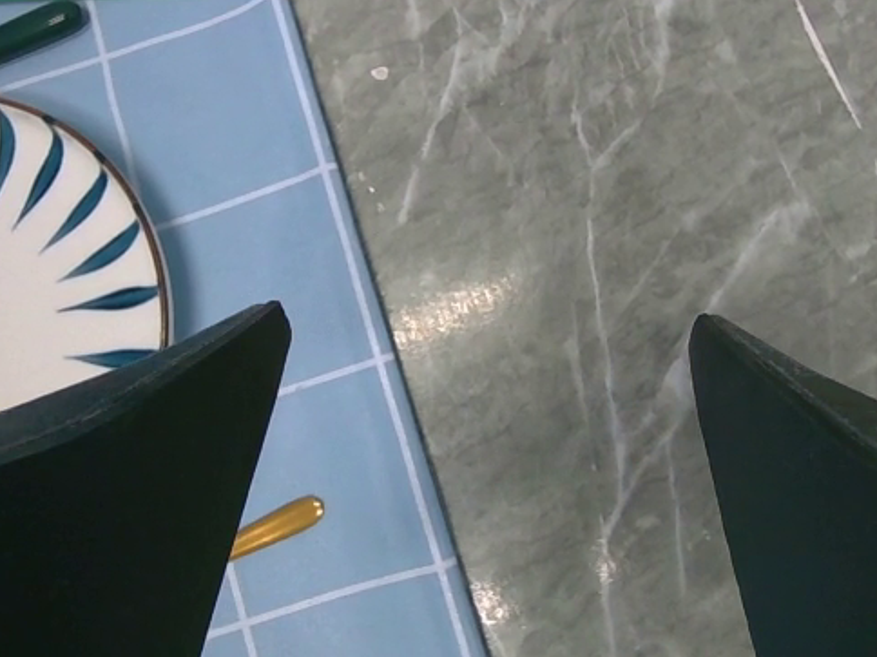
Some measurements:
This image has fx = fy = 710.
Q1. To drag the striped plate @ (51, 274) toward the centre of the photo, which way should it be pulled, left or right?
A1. right

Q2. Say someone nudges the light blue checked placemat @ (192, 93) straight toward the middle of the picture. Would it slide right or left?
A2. right

